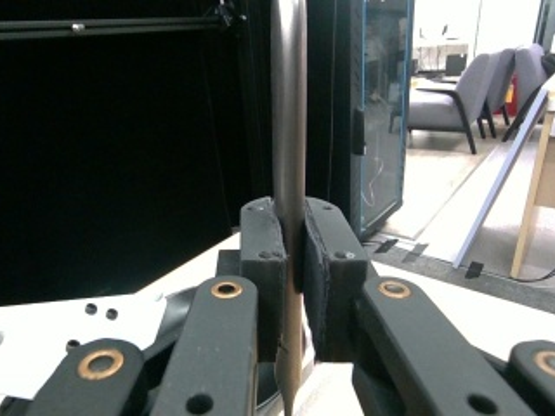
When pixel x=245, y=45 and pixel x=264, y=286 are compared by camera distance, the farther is pixel x=245, y=45.
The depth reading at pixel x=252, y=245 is 3.3 in.
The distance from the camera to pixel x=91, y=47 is 40.9 in.
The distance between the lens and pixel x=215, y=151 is 59.6 in.
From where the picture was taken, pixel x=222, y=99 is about 58.1 in away.
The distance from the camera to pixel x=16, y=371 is 4.0 in.
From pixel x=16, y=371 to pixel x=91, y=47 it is 45.7 in.
